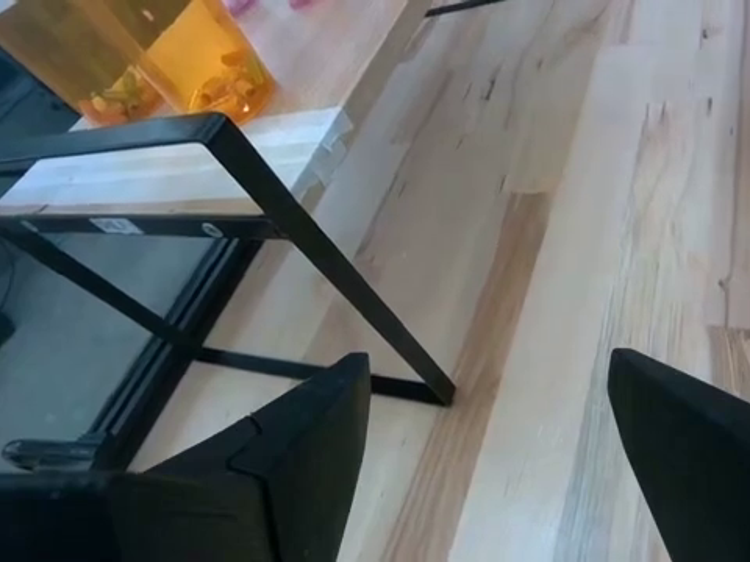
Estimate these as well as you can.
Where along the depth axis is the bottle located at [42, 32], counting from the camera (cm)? around 20.2 cm
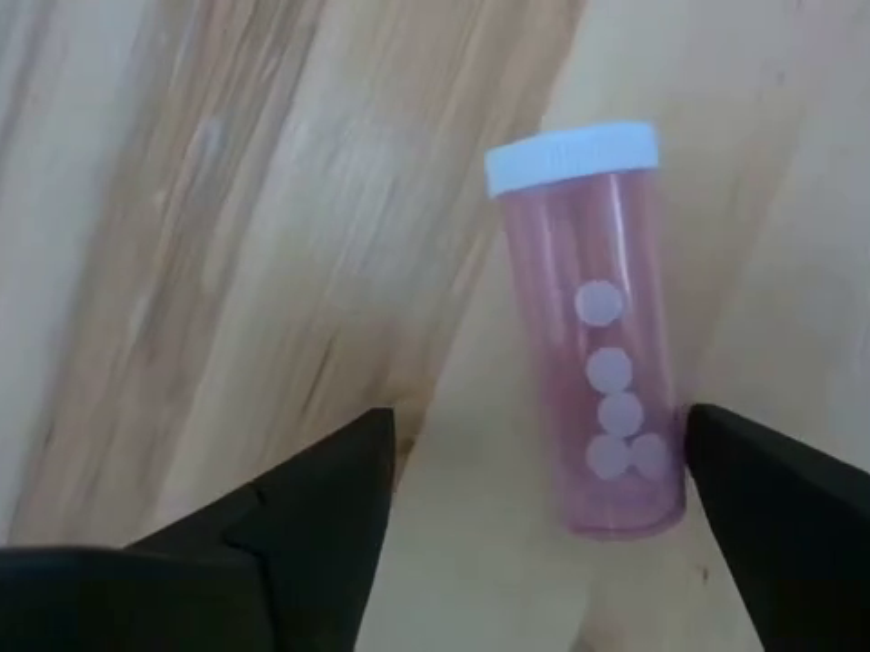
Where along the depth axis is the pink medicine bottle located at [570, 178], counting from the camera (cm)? around 10.0 cm
